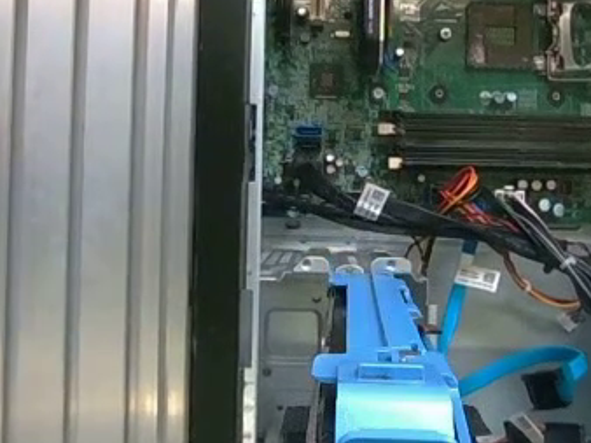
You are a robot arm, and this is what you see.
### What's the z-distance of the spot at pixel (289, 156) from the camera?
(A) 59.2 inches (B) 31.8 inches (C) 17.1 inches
(C)

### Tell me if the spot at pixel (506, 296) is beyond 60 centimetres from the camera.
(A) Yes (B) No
(B)

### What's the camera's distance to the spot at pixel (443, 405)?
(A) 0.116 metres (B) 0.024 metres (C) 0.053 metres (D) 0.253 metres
(A)

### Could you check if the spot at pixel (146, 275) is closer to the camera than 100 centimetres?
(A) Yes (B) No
(A)

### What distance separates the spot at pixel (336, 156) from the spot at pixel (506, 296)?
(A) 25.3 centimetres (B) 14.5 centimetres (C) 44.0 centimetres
(B)

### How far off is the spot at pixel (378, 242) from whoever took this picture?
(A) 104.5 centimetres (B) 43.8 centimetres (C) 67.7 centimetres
(B)

